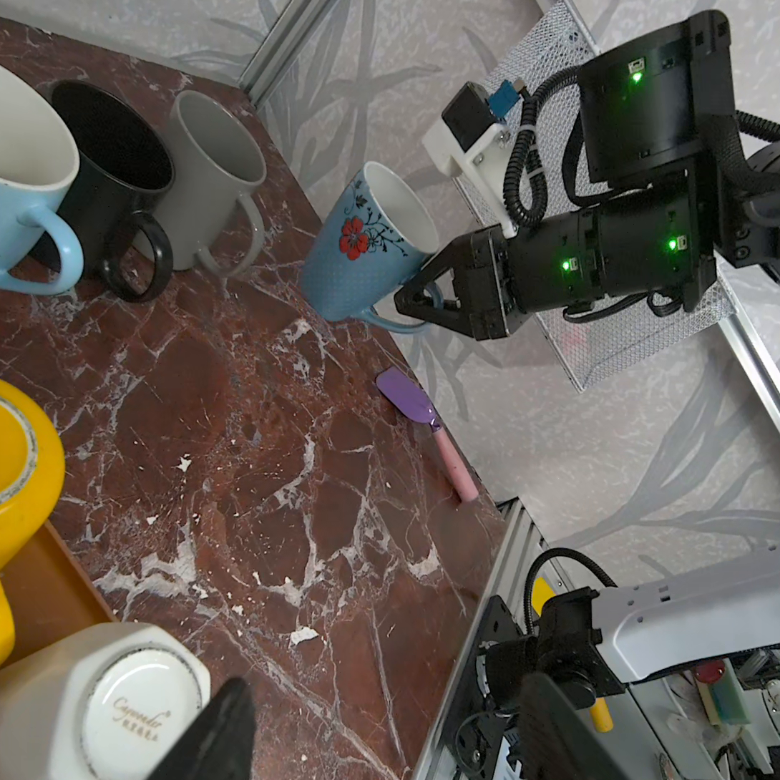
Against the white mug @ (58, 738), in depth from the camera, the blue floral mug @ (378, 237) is farther.
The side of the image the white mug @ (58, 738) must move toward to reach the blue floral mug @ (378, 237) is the right.
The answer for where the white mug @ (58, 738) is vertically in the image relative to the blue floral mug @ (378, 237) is down.
